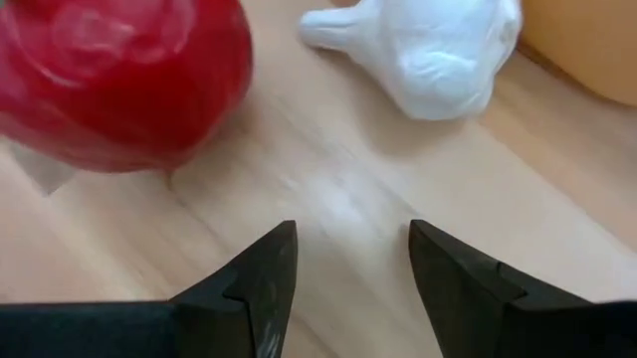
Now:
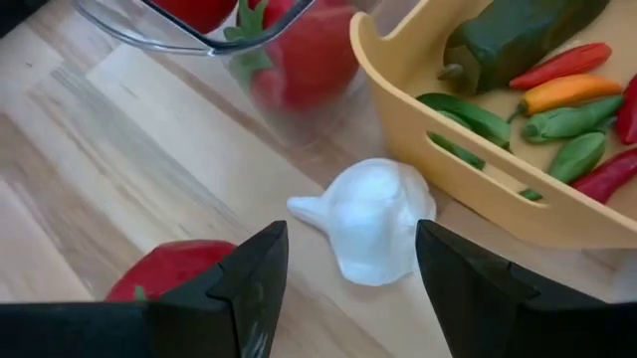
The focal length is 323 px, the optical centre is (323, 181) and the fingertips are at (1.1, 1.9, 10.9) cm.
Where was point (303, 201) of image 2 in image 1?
[325, 14]
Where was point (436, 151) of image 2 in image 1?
out of view
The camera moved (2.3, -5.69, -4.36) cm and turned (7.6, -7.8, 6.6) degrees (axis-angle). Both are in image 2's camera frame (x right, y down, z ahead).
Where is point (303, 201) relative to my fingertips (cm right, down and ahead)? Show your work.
In image 1: (325, 14)
Lens distortion: small
Without the rotation = (325, 14) rotated by (-7.6, 7.8, -6.6) degrees = (352, 63)
Shift in y = 63 - 201 = -138 px
Pixels from centre = 63 - 181 = -118 px
Depth = (focal length * move down - pixels from centre * move ahead) / shift = (323 * (-5.69) - (-118) * (-4.36)) / (-138) = (-1837.87 - 514.48) / (-138) = -2352.35 / (-138) = 17.0 cm
Right of the camera = (x - centre x) * depth / focal length = (303 - 323) * 17.0 / 323 = -1.1 cm
Down from the camera = (y - centre y) * depth / focal length = (201 - 181) * 17.0 / 323 = 1.1 cm
Offset = (right, down, depth) - fingertips = (-1.1, 1.1, 17.0) - (1.1, 1.9, 10.9) = (-2.2, -0.8, 6.1) cm
Between the fingers? no
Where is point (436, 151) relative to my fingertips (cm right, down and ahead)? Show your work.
In image 1: out of view, so can't triangulate
Depth by eye: about 12.6 cm
Right of the camera = (x - centre x) * depth / focal length = (436 - 323) * 12.6 / 323 = 4.4 cm
Down from the camera = (y - centre y) * depth / focal length = (151 - 181) * 12.6 / 323 = -1.2 cm
Offset = (right, down, depth) - fingertips = (4.4, -1.2, 12.6) - (1.1, 1.9, 10.9) = (3.3, -3.1, 1.7) cm
Between the fingers? no
